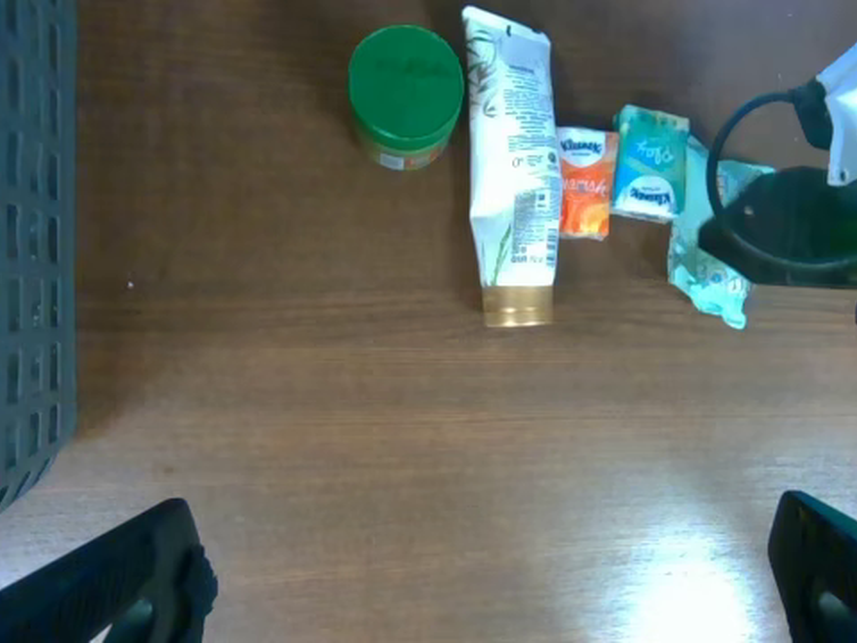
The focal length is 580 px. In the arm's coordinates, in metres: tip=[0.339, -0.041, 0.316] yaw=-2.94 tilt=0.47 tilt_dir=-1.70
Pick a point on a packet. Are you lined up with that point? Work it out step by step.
Packet: at (588, 145)
Spot straight below the gripper: (413, 364)
Gap right in the picture ≈ 0.119 m
Gap up in the picture ≈ 0.155 m
Picture right, in the arm's axes = (cos(yaw), sin(yaw)) = (cos(-2.94), sin(-2.94)) = (-0.980, -0.200)
Picture up, in the arm's axes = (-sin(yaw), cos(yaw)) = (0.200, -0.980)
Move = gap right × picture right + gap up × picture up = 0.119 × (-0.980, -0.200) + 0.155 × (0.200, -0.980) = (-0.086, -0.176) m
New position = tip + move = (0.339, -0.041) + (-0.086, -0.176) = (0.253, -0.217) m
Distance to move = √((-0.086)² + (-0.176)²) = 0.196 m
Lined up (within 0.02 m)? 0.196 ≥ 0.02, so no
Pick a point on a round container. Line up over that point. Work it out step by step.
Round container: at (406, 72)
Spot straight below the gripper: (413, 364)
Gap right in the picture ≈ -0.008 m
Gap up in the picture ≈ 0.173 m
Picture right, in the arm's axes = (cos(yaw), sin(yaw)) = (cos(-2.94), sin(-2.94)) = (-0.980, -0.200)
Picture up, in the arm's axes = (-sin(yaw), cos(yaw)) = (0.200, -0.980)
Move = gap right × picture right + gap up × picture up = -0.008 × (-0.980, -0.200) + 0.173 × (0.200, -0.980) = (0.042, -0.168) m
New position = tip + move = (0.339, -0.041) + (0.042, -0.168) = (0.381, -0.209) m
Distance to move = √(0.042² + (-0.168)²) = 0.173 m
Already lined up (within 0.02 m)? 0.173 ≥ 0.02, so no
